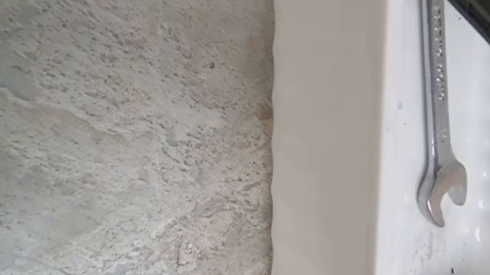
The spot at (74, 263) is zero centimetres above the table.
